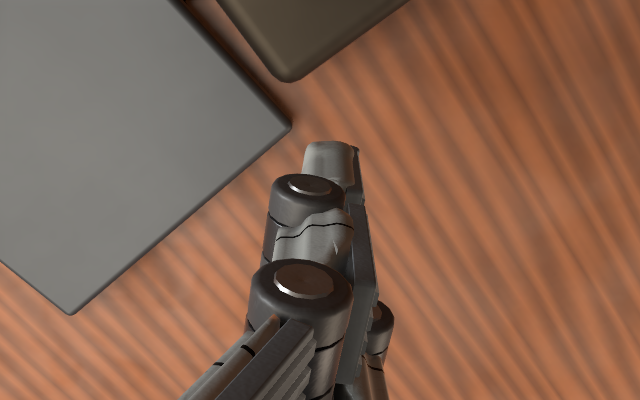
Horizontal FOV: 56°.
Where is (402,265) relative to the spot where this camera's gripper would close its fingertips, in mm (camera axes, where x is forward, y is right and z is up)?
(170, 45, -9)

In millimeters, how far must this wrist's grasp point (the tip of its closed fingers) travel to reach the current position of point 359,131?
153

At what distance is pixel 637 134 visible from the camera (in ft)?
0.967

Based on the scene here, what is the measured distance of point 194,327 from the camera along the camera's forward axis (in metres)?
0.336

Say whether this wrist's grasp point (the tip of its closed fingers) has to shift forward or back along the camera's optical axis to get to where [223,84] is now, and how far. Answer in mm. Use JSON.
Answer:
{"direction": "forward", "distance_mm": 118}

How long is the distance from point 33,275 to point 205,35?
152mm

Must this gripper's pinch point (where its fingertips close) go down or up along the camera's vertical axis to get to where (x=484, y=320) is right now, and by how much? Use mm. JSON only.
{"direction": "down", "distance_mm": 42}

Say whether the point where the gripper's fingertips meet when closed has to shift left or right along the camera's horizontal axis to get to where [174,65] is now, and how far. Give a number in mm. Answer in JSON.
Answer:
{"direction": "left", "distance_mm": 63}

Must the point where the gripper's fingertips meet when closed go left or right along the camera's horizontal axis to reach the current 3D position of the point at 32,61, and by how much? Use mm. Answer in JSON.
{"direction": "left", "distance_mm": 125}

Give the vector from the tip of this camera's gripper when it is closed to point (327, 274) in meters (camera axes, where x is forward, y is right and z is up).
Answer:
(-0.063, 0.002, 0.015)

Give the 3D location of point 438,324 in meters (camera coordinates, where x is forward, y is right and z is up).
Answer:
(0.338, 0.066, -0.069)

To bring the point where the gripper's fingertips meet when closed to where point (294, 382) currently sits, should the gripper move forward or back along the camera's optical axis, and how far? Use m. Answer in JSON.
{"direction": "back", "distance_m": 0.074}

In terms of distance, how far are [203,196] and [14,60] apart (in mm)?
101

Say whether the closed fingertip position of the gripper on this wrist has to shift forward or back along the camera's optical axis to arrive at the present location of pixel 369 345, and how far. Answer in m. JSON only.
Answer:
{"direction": "back", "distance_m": 0.025}

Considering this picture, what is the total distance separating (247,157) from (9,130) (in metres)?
0.109

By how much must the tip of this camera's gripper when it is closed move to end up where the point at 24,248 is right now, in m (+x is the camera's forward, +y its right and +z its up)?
(0.149, -0.146, 0.001)

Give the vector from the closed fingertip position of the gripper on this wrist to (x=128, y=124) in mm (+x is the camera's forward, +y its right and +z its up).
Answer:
(124, -86, 60)

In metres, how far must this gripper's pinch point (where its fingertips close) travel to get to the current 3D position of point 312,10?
0.109

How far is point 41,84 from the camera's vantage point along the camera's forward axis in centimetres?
26.9

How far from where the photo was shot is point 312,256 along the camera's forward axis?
0.322 feet
